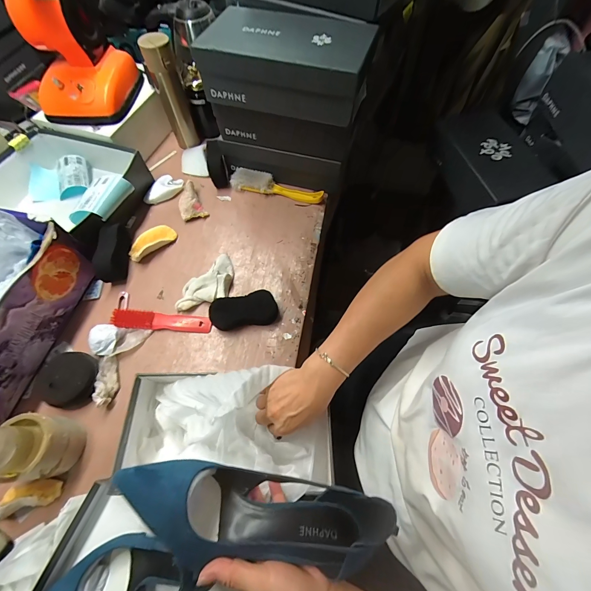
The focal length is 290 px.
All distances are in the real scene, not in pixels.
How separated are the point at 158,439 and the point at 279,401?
0.765 ft

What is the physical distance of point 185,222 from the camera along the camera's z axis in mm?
677

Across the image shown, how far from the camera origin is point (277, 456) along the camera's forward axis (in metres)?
0.421

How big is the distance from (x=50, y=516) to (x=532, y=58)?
1387 mm

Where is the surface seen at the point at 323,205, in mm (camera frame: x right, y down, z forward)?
(68, -218, 703)

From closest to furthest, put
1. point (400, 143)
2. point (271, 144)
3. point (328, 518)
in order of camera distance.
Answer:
point (328, 518) → point (271, 144) → point (400, 143)

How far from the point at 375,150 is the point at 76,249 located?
810mm

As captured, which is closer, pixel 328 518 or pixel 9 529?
pixel 328 518

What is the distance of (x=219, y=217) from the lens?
0.692 meters

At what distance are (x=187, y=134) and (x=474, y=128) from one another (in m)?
0.815

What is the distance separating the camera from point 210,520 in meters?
0.299

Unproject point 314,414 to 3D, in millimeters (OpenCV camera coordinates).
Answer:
(25, 157, 385)

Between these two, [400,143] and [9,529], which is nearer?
[9,529]

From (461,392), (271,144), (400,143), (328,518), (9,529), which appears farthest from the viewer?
(400,143)

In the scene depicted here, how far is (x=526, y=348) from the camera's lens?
0.216 meters

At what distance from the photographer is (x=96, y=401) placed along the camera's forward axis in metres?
0.491

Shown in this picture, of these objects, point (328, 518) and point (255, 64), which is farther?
point (255, 64)

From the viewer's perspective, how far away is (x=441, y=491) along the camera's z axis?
27.8cm

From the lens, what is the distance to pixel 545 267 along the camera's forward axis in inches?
8.72

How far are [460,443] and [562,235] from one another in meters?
0.185

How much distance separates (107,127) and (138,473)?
72.4 centimetres

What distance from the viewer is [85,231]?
57.3cm

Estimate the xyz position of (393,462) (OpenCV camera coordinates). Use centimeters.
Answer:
(12.5, 21.3, 37.3)
